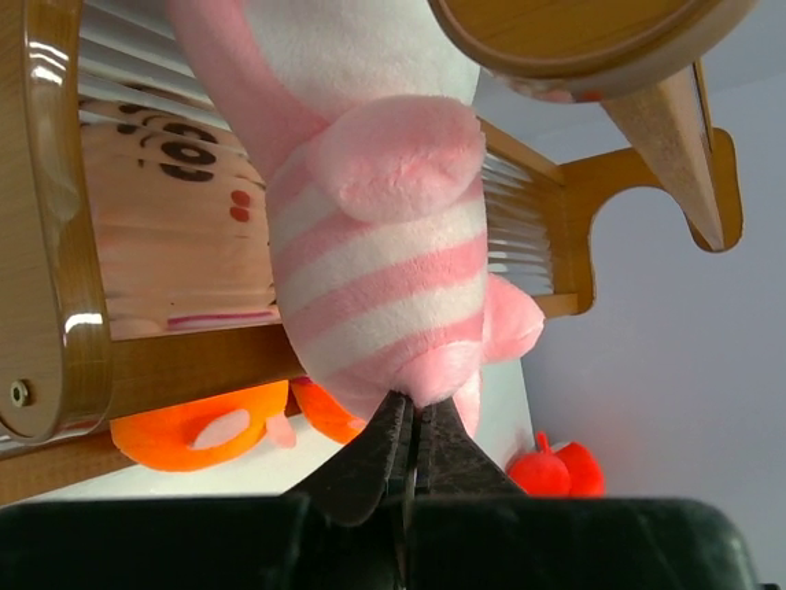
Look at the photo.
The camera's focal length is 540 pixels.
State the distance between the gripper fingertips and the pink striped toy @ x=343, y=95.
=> About 3.1 inches.
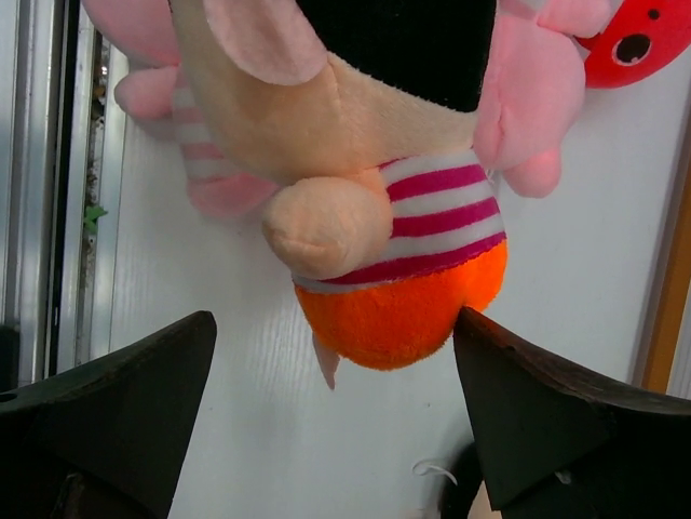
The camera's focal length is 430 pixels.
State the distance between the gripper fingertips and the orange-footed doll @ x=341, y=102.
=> About 2.9 inches.
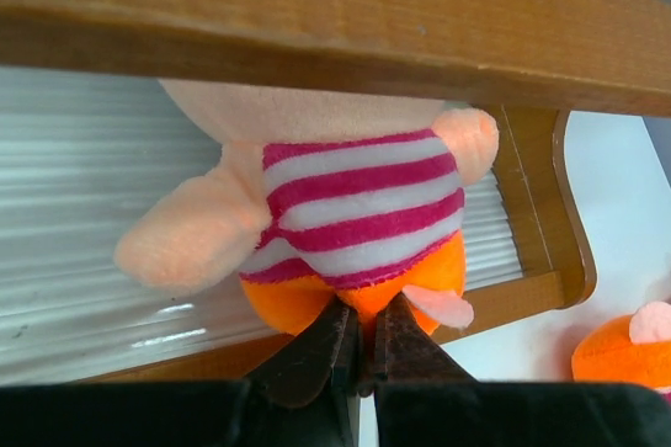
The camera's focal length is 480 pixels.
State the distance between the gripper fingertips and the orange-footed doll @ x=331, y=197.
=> About 1.8 inches.
